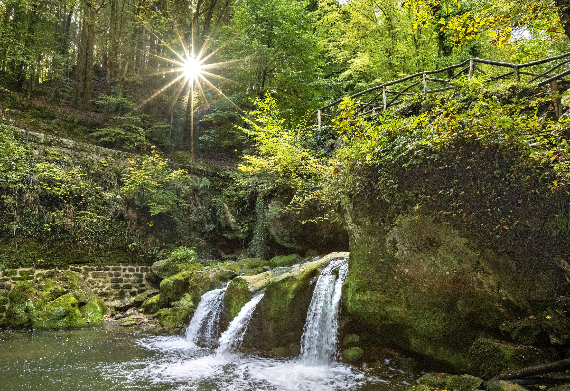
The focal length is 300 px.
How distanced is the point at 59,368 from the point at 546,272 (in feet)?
23.9

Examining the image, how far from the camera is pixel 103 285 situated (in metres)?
9.51

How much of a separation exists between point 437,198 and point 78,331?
8418 millimetres

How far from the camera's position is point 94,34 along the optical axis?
1600cm

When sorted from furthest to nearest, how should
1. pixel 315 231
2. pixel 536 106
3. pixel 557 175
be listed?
pixel 315 231 > pixel 536 106 > pixel 557 175

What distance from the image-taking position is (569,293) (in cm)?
378

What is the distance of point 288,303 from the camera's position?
19.1ft

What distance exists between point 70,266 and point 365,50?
13.7 m

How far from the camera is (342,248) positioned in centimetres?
881

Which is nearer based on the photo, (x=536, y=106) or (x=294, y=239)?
(x=536, y=106)

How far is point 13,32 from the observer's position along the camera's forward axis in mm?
12410

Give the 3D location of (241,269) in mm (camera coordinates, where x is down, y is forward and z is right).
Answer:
(2185, 8752, -1291)

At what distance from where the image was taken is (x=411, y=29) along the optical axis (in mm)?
12404

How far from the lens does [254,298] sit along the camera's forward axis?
650 centimetres

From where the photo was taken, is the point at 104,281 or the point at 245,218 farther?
the point at 245,218

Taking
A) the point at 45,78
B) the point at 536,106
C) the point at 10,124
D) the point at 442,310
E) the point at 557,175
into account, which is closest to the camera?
the point at 557,175

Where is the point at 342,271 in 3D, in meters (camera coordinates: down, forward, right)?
(1.56, 6.04, 1.17)

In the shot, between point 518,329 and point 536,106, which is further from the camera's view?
point 536,106

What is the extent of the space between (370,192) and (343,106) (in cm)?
216

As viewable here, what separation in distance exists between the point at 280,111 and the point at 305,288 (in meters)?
8.66

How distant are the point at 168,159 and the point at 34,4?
10000mm

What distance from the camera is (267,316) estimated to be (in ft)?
19.4

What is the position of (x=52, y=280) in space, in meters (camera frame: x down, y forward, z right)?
(2.43, 8.29, -6.62)
